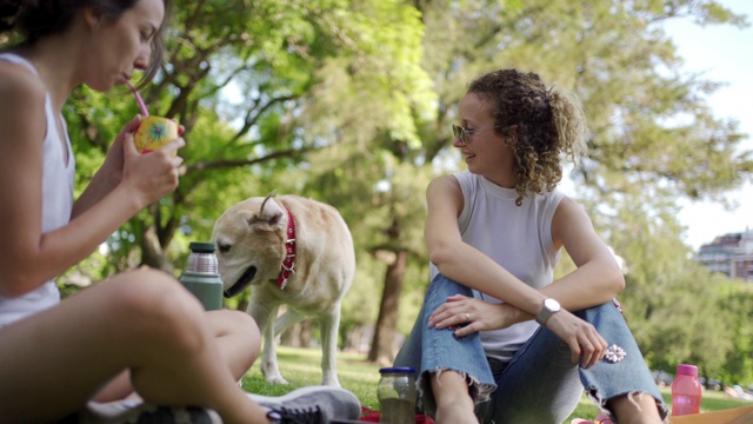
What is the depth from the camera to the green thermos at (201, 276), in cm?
338.9
